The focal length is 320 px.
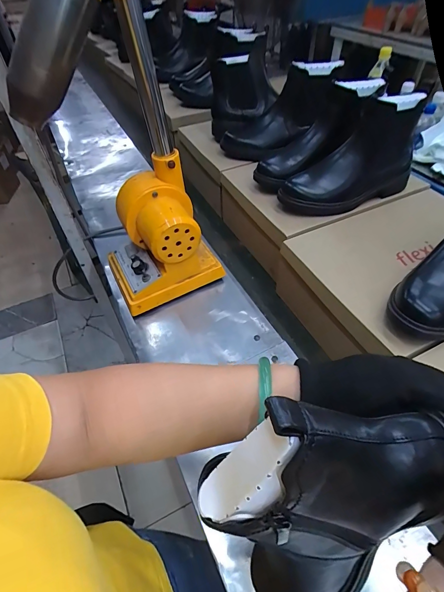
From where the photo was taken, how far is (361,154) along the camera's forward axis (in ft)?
1.827

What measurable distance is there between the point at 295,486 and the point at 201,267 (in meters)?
0.460

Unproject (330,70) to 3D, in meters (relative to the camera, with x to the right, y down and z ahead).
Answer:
(0.218, -0.453, 0.648)

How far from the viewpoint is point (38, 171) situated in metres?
0.589

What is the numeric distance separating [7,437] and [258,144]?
2.329ft

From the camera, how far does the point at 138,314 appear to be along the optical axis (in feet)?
1.915

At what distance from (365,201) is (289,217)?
145mm

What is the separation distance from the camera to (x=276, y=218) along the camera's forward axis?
23.19 inches

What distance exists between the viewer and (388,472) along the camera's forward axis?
0.638ft

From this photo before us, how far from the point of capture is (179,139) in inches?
34.20

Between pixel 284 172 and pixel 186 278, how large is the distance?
281 millimetres

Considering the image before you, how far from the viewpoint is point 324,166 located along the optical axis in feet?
1.905

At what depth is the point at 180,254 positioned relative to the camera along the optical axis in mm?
549

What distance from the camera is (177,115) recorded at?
0.929m

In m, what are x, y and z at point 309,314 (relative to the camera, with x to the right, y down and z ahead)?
(0.145, 0.030, 0.535)

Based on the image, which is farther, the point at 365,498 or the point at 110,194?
the point at 110,194

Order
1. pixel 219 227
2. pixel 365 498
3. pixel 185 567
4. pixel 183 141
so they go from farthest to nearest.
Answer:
1. pixel 183 141
2. pixel 219 227
3. pixel 185 567
4. pixel 365 498

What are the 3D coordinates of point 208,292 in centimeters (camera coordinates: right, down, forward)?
(-2.6, -0.6, 62.8)

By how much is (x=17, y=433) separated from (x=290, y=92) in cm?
74.6

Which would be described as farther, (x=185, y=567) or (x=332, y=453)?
(x=185, y=567)

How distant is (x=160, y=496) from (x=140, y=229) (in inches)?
36.83

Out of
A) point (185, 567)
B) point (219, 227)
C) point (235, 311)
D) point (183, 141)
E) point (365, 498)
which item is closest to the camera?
point (365, 498)

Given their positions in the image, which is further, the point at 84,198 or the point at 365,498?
the point at 84,198
